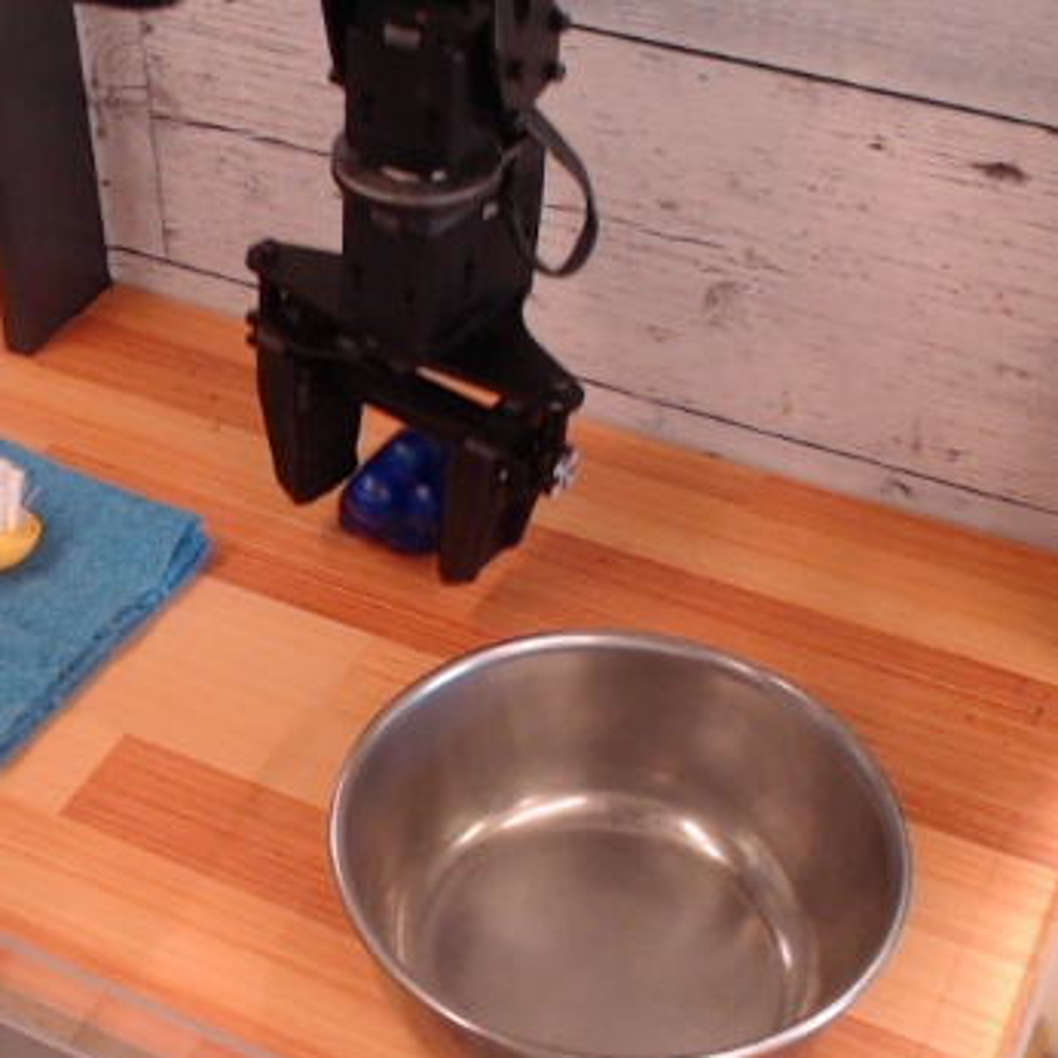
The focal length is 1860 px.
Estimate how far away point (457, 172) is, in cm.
42.2
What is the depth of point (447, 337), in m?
0.457
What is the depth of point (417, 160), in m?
0.422
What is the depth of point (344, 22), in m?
0.419
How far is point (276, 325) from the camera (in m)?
0.486
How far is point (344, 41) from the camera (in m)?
0.422
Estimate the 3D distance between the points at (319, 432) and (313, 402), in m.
0.012
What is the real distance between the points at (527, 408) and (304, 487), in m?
0.082
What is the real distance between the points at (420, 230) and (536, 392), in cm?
4.7
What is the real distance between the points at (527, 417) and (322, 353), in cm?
6.3
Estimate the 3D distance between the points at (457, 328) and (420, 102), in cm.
6.3
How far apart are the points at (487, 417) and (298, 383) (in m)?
0.054
